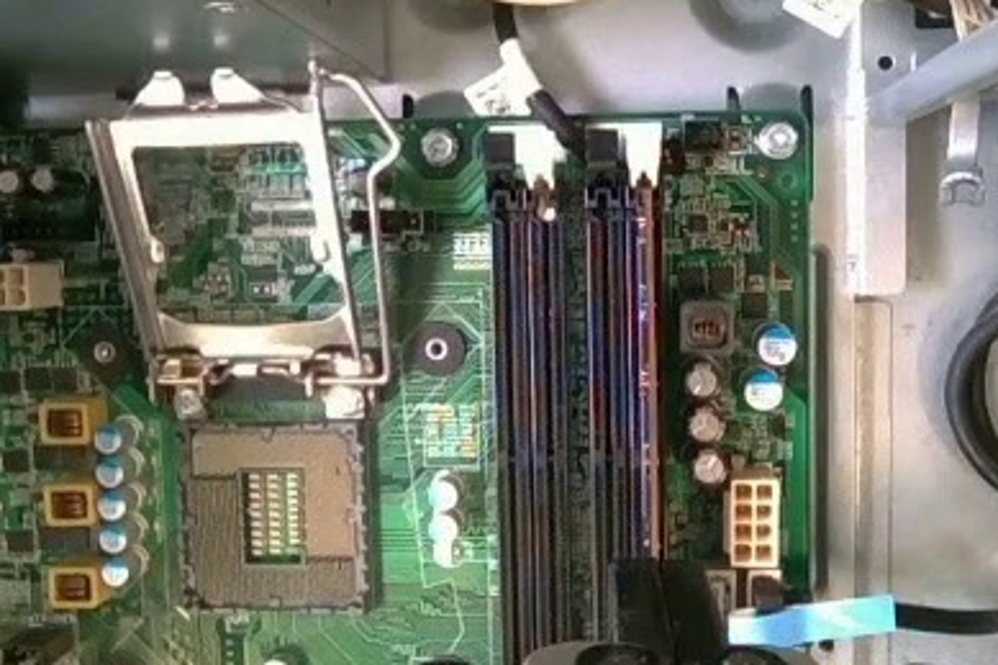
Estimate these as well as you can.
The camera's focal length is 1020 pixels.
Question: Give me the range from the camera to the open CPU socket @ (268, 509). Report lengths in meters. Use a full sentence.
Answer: Seen from the camera, the open CPU socket @ (268, 509) lies at a depth of 0.224 m.

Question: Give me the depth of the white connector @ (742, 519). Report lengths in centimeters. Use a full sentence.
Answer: The distance between the lens and the white connector @ (742, 519) is 21.0 cm.

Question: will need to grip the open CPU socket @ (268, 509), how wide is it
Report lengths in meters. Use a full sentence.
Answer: The span of the open CPU socket @ (268, 509) from edge to edge is 0.040 m.

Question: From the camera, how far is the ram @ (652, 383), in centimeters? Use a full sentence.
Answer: Along the camera's viewing axis, the ram @ (652, 383) is 20.8 cm out.

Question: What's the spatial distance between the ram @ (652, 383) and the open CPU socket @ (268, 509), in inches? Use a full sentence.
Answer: The ram @ (652, 383) and the open CPU socket @ (268, 509) sit about 3.6 in from each other.

